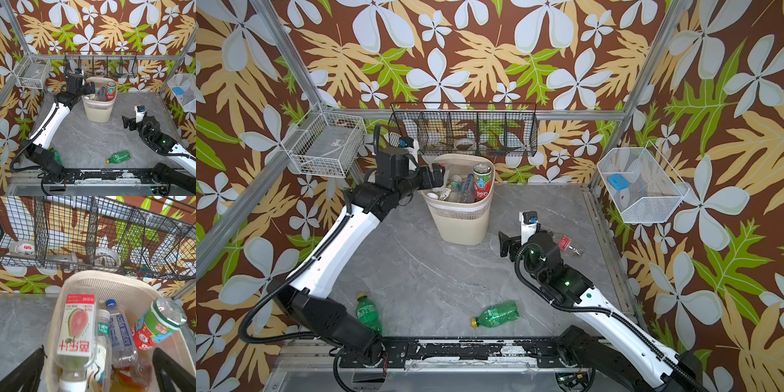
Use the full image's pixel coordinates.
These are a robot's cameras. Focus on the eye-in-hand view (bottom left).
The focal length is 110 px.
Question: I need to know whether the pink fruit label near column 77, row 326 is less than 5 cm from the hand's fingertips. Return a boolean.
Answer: False

